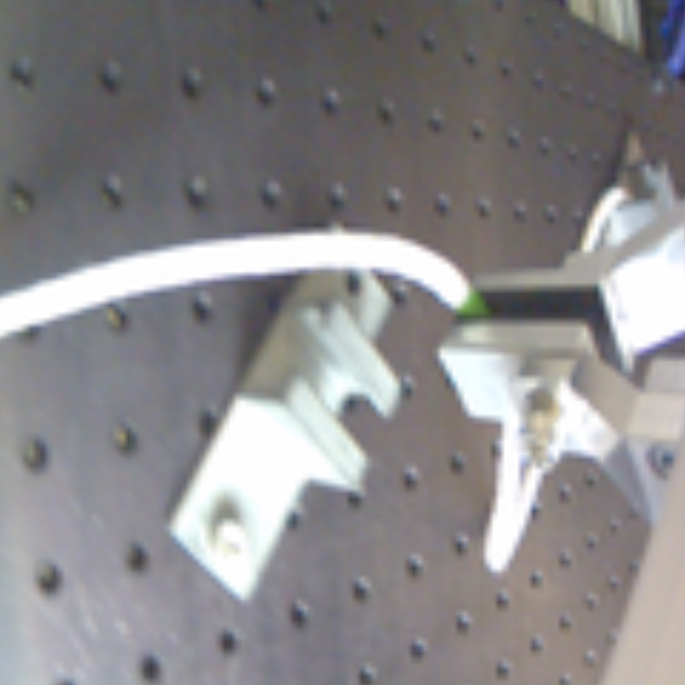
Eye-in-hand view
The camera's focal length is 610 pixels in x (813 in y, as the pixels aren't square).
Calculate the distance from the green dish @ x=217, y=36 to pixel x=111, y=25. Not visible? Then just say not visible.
not visible
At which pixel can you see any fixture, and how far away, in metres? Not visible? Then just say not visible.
x=282, y=448, 0.190 meters
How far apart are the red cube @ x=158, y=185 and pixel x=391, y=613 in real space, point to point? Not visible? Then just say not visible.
not visible
